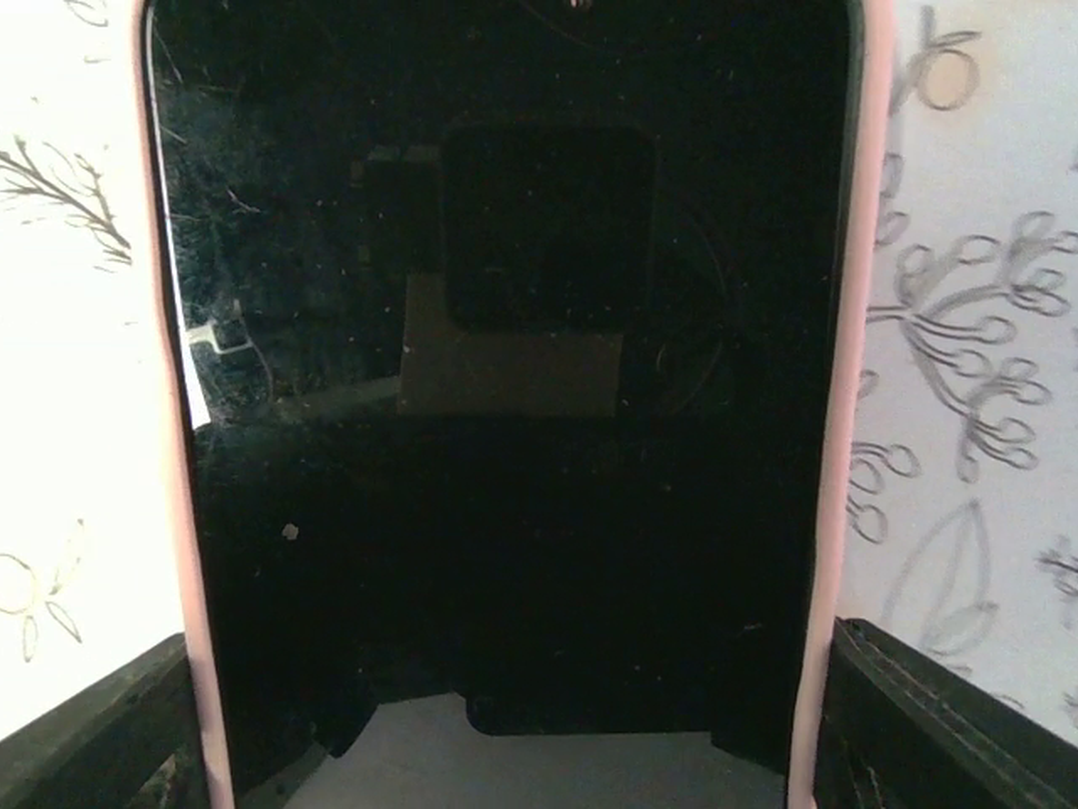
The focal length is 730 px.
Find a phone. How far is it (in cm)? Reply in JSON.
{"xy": [504, 336], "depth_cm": 7.7}
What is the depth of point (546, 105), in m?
0.071
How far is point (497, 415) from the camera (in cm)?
7.9
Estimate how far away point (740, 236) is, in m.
0.075
